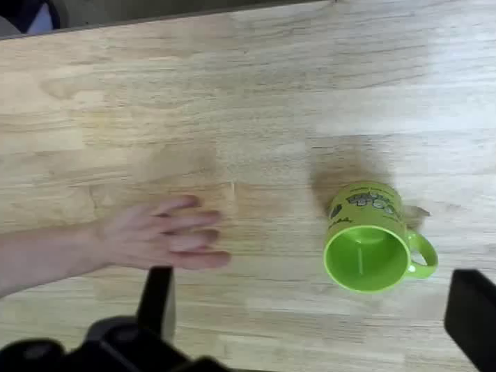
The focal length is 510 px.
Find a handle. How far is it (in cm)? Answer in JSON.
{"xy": [419, 270], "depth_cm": 53.2}
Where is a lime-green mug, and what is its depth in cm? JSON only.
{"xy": [372, 242], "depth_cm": 59.8}
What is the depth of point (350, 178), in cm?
57.8
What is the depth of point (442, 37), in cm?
48.0
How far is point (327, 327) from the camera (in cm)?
70.6
